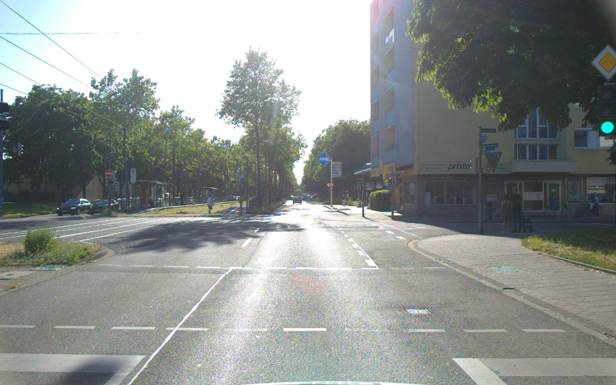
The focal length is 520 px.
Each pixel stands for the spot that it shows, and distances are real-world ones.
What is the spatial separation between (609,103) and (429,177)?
22.8 metres

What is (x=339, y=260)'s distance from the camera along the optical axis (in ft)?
40.7

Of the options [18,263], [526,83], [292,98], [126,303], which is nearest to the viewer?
[126,303]

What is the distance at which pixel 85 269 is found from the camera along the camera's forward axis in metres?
10.2

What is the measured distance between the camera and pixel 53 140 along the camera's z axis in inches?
2583

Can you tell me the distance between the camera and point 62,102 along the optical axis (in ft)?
238

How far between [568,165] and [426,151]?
35.1ft

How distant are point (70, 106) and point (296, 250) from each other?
63.5m

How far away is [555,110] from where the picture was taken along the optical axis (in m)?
19.6

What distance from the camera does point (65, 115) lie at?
2547 inches

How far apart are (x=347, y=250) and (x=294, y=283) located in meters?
5.49

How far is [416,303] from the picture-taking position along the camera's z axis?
24.4ft

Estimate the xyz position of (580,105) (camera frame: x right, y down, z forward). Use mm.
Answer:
(9977, -2977, 19308)

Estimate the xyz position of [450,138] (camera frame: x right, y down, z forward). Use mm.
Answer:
(10408, -3664, 39257)

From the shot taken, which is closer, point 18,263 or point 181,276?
point 181,276

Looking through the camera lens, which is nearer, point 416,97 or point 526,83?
point 526,83

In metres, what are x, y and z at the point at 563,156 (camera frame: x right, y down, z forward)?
(19.53, -2.45, 40.33)

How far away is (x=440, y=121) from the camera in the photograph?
39204 millimetres

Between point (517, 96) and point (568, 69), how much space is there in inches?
186

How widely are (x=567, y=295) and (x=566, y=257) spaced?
362 centimetres

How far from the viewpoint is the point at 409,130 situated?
40.2 metres

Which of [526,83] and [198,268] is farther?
[526,83]

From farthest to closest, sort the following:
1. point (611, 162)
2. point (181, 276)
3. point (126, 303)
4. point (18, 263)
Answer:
point (611, 162) > point (18, 263) > point (181, 276) > point (126, 303)
